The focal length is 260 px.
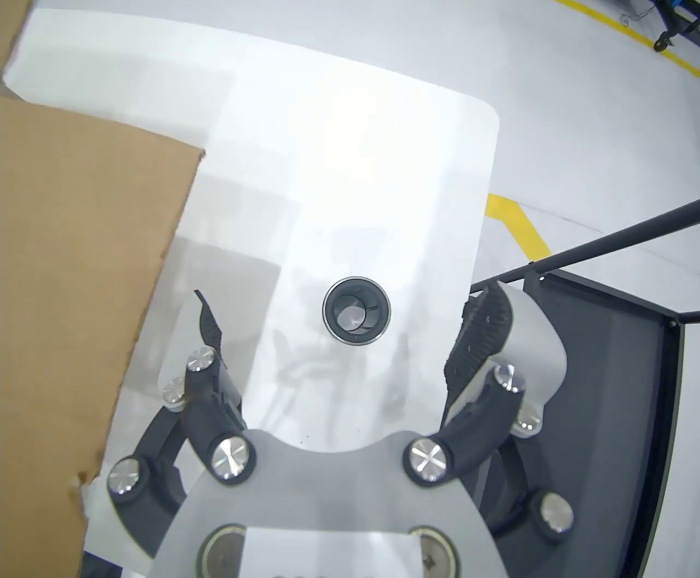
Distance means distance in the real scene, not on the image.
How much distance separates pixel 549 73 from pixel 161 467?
182.9 centimetres

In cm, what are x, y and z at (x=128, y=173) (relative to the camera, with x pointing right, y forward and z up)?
(-9.2, 10.9, 4.7)

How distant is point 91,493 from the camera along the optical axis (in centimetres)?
22.6

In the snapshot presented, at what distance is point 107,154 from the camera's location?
109 mm

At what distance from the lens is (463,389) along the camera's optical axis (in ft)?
0.260

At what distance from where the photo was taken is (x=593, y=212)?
39.65 inches

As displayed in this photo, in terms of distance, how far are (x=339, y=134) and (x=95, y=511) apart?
18.01 inches

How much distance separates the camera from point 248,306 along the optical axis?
25.9cm

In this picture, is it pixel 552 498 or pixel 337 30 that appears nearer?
pixel 552 498

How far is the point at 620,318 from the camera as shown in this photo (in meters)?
0.498

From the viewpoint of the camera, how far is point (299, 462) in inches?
2.32

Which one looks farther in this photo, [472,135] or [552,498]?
[472,135]

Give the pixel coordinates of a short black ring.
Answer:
(357, 310)

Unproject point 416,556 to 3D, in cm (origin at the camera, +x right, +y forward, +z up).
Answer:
(1.4, 4.3, -4.9)

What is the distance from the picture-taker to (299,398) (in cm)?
24.7

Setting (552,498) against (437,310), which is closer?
(552,498)

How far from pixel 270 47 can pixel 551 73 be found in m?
1.548

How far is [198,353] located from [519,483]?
0.104 metres
